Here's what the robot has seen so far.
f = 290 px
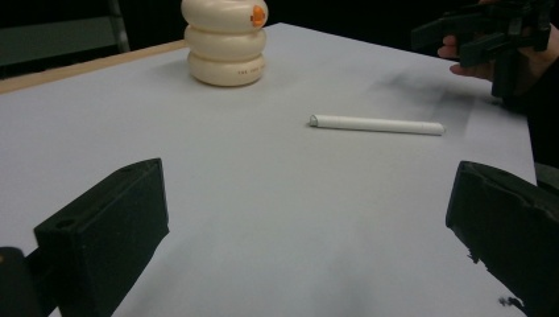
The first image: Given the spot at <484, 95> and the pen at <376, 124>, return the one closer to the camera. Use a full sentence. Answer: Weighing the spot at <484, 95> against the pen at <376, 124> for camera distance, the nearer is the pen at <376, 124>.
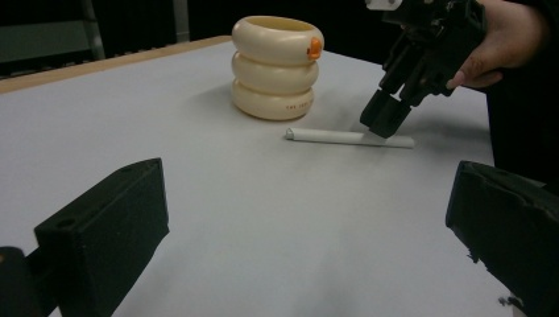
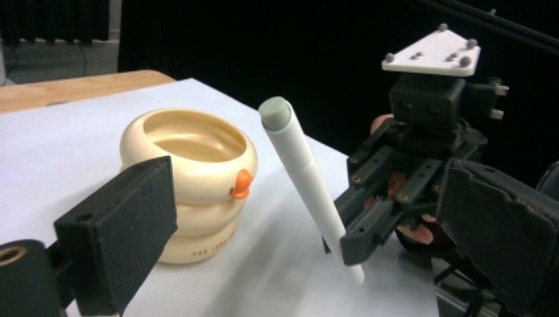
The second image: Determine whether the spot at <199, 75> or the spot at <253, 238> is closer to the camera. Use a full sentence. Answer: Of the spot at <199, 75> and the spot at <253, 238>, the one in front from the camera's view is the spot at <253, 238>.
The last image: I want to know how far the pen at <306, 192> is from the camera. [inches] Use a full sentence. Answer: The pen at <306, 192> has a depth from the camera of 5.0 inches.
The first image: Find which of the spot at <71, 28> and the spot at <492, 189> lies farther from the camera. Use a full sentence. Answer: For the spot at <71, 28> versus the spot at <492, 189>, the deeper object is the spot at <71, 28>.
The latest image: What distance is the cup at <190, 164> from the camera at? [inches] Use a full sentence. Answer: The depth of the cup at <190, 164> is 7.4 inches.
